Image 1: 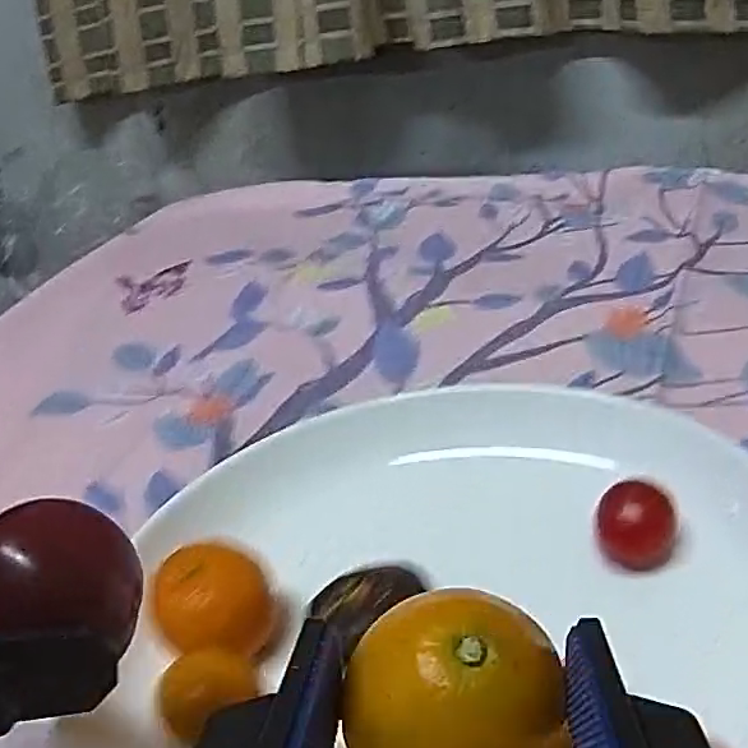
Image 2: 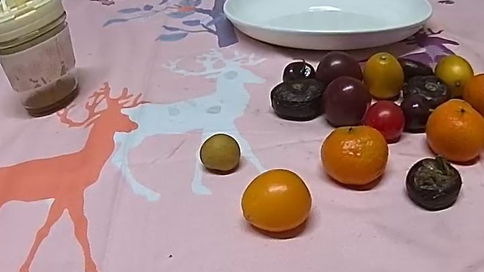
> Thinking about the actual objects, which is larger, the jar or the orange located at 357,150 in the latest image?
jar
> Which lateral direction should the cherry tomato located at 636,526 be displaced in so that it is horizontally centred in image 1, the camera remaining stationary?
left
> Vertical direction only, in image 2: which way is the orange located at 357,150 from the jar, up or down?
down
